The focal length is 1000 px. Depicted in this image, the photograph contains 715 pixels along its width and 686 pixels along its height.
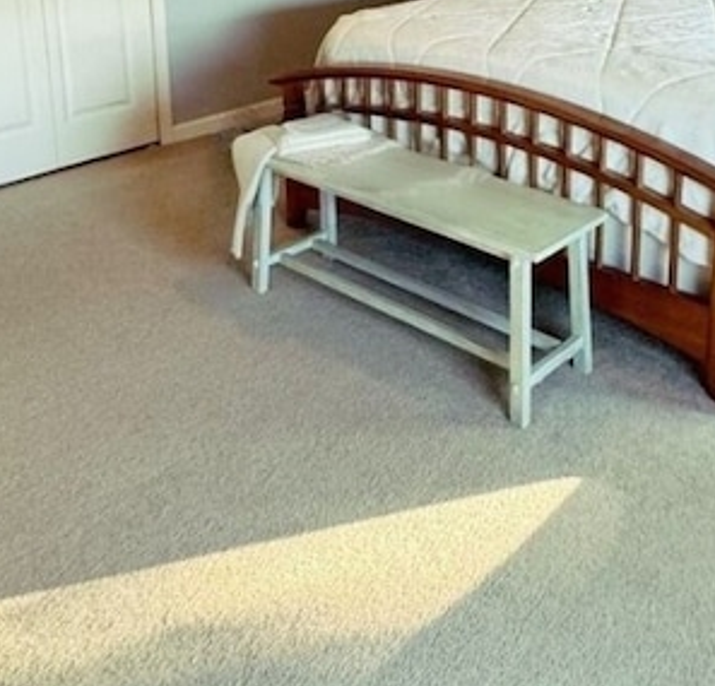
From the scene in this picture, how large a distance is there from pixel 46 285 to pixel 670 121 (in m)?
2.00

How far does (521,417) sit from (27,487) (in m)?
1.11

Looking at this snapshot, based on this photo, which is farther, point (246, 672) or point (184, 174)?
point (184, 174)

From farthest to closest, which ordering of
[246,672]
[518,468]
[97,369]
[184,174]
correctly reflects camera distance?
1. [184,174]
2. [97,369]
3. [518,468]
4. [246,672]

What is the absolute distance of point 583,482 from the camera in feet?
7.38

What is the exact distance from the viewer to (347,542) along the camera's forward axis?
213 cm

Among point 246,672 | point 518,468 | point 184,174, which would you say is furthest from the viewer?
point 184,174

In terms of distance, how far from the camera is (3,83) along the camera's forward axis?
4.02 metres

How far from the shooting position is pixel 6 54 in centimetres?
399

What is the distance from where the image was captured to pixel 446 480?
7.53 feet

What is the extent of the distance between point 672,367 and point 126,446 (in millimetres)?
1395

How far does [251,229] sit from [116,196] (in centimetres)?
86

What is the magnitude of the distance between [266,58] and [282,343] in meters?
2.41

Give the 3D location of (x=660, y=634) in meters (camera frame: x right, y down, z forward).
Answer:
(0.55, 0.53, 1.84)

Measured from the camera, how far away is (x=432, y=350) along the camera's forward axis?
2.81 m

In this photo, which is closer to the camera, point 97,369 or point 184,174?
point 97,369

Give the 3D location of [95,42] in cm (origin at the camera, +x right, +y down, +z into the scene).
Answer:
(-108, -125, 423)

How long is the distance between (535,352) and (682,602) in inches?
35.3

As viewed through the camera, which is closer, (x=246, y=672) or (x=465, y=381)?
(x=246, y=672)

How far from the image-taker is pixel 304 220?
355 cm

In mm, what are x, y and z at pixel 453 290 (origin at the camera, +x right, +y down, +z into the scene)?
(302, -166, 3111)

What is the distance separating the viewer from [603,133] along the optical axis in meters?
2.50

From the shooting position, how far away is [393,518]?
2.19 m
